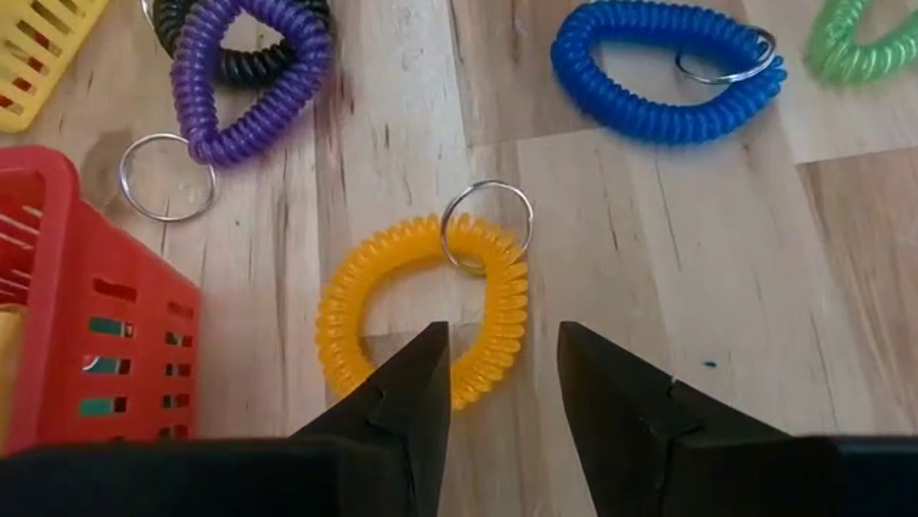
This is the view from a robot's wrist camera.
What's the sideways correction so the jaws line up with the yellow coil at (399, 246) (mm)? Left 29mm
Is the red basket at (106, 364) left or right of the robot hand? Left
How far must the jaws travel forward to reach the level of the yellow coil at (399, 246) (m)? About 0.021m
